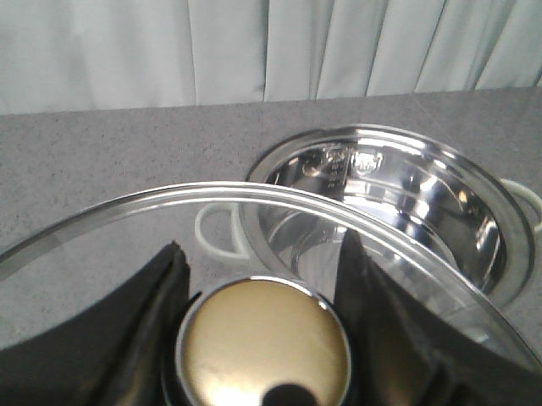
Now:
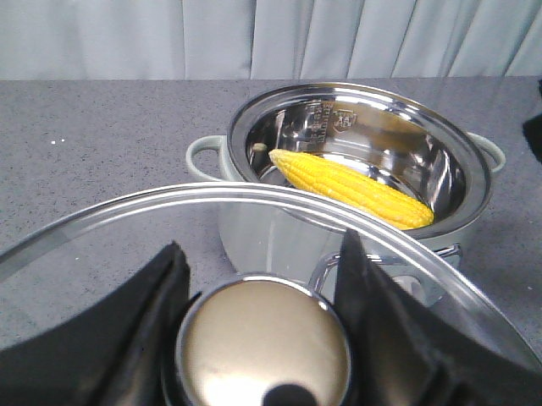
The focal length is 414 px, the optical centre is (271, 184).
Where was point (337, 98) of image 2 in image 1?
[361, 141]
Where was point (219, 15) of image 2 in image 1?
[230, 39]
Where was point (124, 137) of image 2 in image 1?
[134, 175]
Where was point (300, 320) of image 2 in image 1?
moved
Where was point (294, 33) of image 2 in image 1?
[309, 53]
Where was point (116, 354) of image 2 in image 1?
on the gripper
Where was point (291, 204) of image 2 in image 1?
moved
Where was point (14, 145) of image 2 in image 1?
[20, 189]
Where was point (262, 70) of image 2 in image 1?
[276, 92]
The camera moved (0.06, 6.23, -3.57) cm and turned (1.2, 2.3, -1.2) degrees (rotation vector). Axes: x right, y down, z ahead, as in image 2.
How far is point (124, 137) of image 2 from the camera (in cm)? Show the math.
Same point in image 1: (134, 175)
Lens distortion: small
Corrected for the turn = (134, 175) rotated by (-1.2, -2.3, 1.2) degrees = (115, 181)
Parallax in y = 181 - 137 = 44 px
Pixels from centre = 181 - 184 = -3 px
Depth = (focal length * move down - pixels from centre * move ahead) / parallax = (414 * 6.23 - (-3) * (-3.57)) / 44 = (2579.22 - 10.71) / 44 = 2568.51 / 44 = 58.4 cm
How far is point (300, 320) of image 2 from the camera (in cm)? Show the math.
Same point in image 1: it moved, so can't triangulate
Depth by eye: about 9.9 cm
